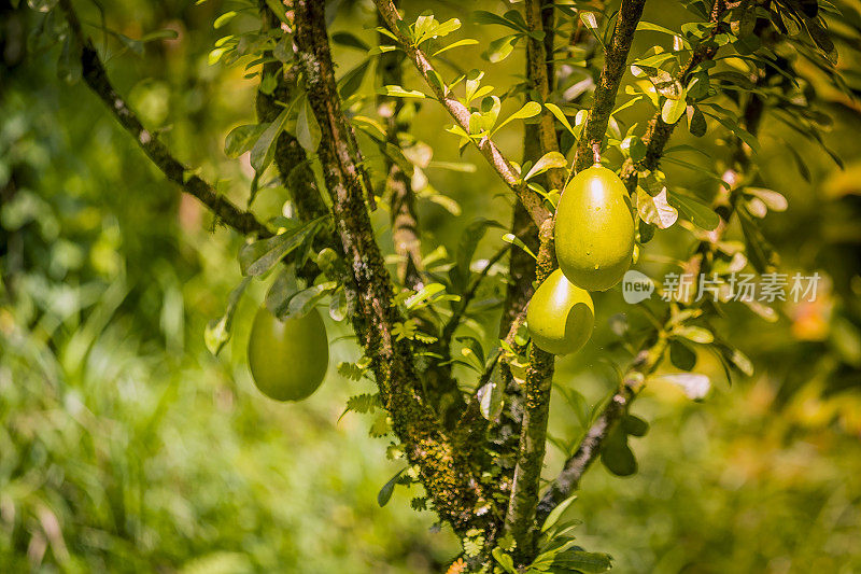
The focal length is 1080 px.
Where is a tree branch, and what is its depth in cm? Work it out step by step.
Position in the image: (658, 348)
Opposite edges: (545, 516), (771, 73)
Span in pixels = sqrt((771 - 545)**2 + (516 - 73)**2) = 497 px
Real span ~ 57.1 cm
Distance from the camera = focal length * real span / span in pixels = 1080 * 57.1 / 497 = 124.1 cm
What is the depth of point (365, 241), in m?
1.082
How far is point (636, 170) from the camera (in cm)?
99.8
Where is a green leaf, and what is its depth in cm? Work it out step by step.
Position in the image: (273, 249)
Opposite edges: (240, 267), (325, 217)
Span in pixels = sqrt((325 - 240)**2 + (267 - 217)**2) = 99 px
Real span ~ 10.2 cm
Distance from the camera = focal length * real span / span in pixels = 1080 * 10.2 / 99 = 111.3 cm
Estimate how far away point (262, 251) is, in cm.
112.1
